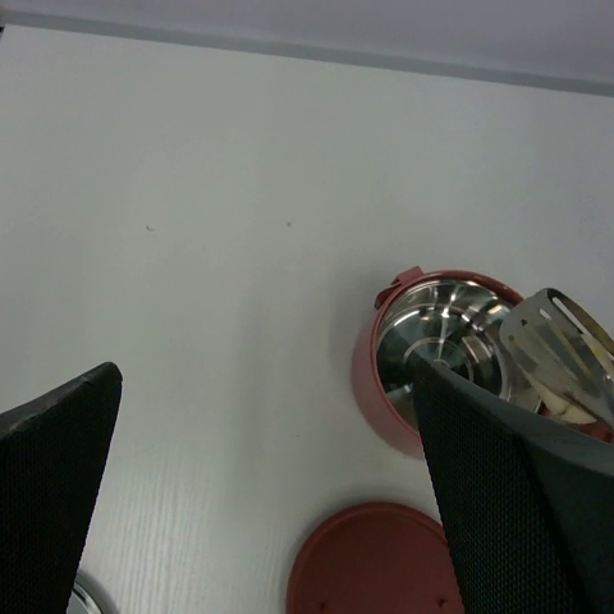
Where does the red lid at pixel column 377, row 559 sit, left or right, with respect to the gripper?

I'm going with right.

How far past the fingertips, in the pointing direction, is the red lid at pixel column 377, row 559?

0.5 inches.

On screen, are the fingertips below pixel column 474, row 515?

No.

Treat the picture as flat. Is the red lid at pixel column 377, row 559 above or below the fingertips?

In the picture, the red lid at pixel column 377, row 559 is below the fingertips.

